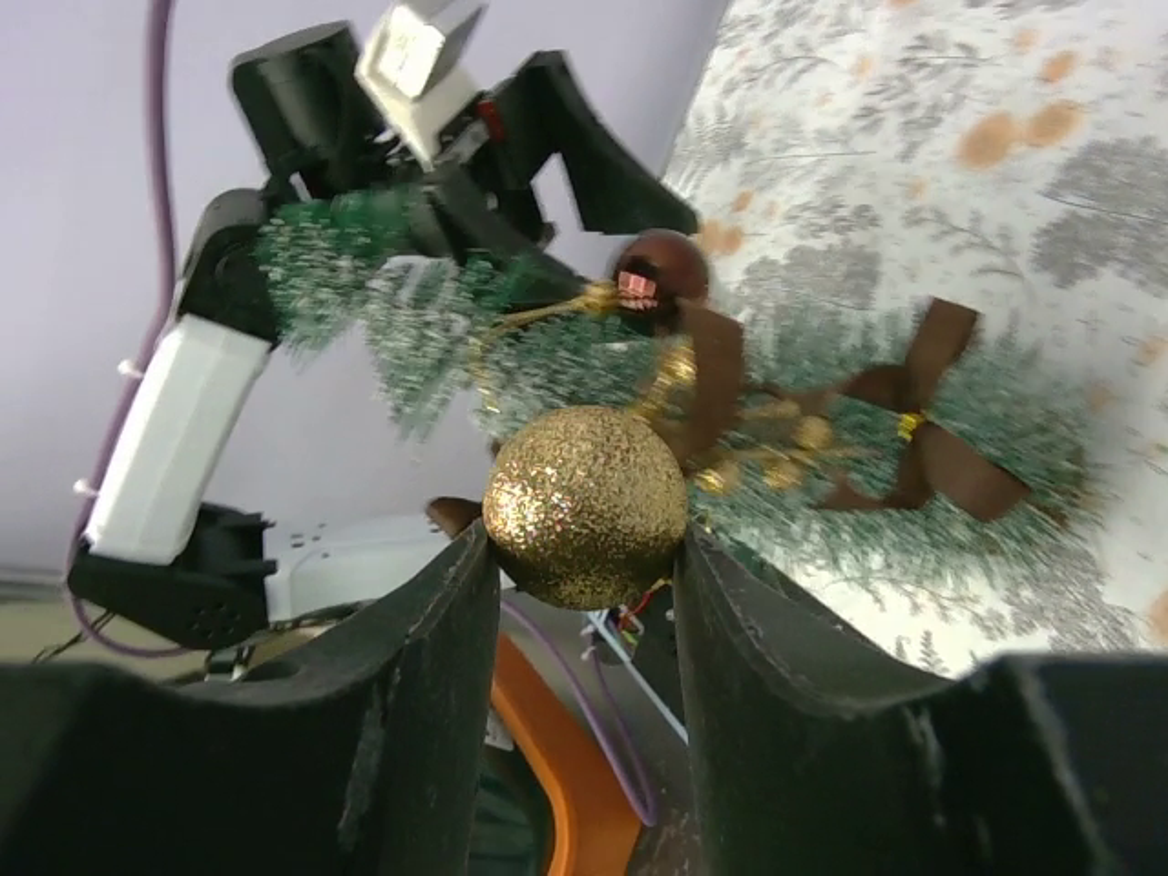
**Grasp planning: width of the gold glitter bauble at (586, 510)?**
Roughly 0.036 m

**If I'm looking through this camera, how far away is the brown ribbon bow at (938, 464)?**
Roughly 0.269 m

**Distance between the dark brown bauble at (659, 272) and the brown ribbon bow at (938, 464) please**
Roughly 0.128 m

